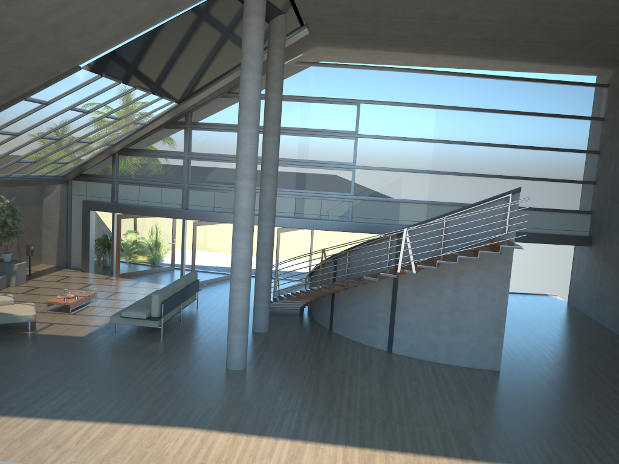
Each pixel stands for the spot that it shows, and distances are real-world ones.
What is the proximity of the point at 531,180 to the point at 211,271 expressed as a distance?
32.7 ft

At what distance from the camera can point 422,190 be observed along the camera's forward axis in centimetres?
1564

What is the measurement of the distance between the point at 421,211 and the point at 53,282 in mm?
10825

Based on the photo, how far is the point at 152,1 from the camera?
8329 millimetres

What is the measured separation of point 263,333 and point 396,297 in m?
3.09

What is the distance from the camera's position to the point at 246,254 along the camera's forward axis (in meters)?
9.54

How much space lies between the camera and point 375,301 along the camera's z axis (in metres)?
11.4

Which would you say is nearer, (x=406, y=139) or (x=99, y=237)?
(x=406, y=139)

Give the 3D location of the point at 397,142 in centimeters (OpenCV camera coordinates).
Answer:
(253, -258, 1543)

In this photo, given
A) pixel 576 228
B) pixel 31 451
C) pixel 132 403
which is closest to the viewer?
pixel 31 451

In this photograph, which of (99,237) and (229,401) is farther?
(99,237)

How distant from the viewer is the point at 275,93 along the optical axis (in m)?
11.5

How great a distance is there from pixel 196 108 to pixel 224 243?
4.22 m

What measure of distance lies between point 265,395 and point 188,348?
8.49ft

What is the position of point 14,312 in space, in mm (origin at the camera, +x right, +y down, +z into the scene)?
(-6051, 1641, 10985)

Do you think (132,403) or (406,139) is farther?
(406,139)

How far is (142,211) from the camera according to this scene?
16.2 metres

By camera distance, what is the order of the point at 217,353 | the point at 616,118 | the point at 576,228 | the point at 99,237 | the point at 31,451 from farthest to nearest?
the point at 99,237, the point at 576,228, the point at 616,118, the point at 217,353, the point at 31,451

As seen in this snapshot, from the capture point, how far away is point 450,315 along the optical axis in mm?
10669

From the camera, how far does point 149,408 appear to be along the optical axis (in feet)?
26.5

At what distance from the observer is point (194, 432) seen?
7.42m

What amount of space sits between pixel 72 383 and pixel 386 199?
9.77 metres

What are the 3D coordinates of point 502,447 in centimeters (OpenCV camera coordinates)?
(273, 305, 757)
